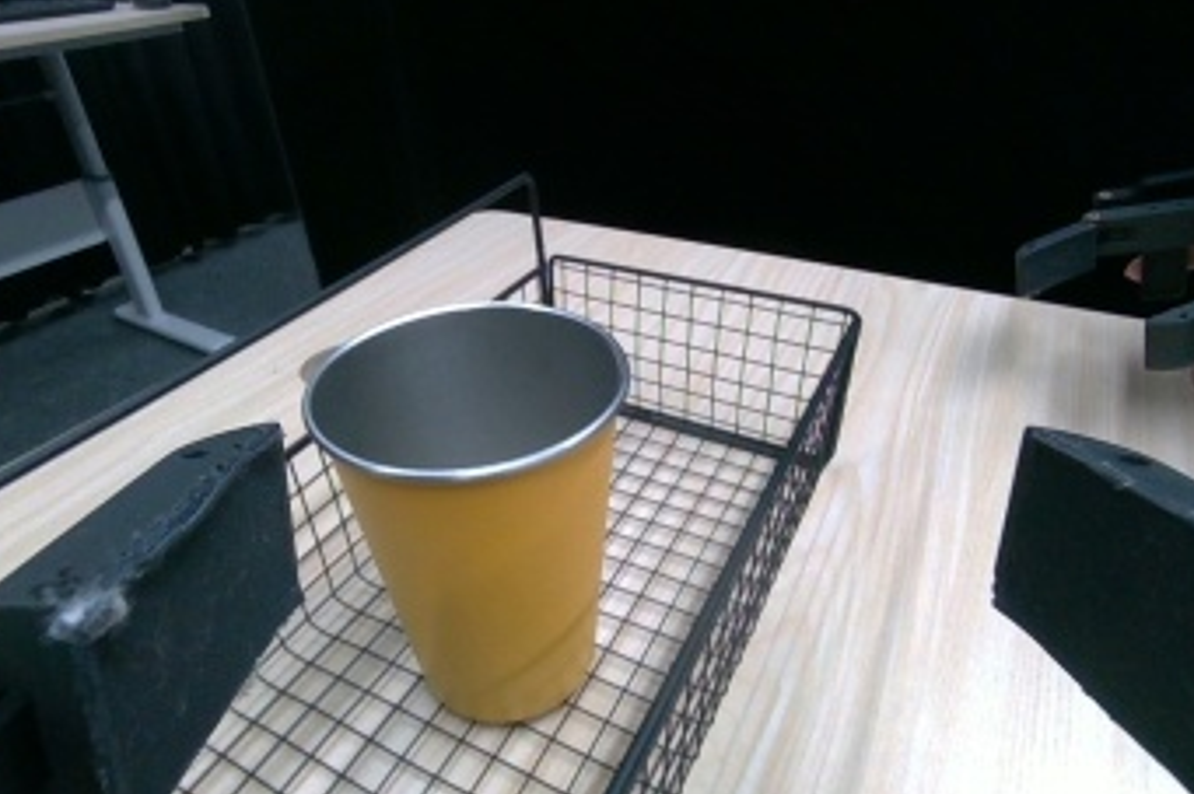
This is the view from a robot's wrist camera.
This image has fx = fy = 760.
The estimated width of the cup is seven centimetres.
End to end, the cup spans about twelve centimetres.
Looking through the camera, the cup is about seventeen centimetres away.
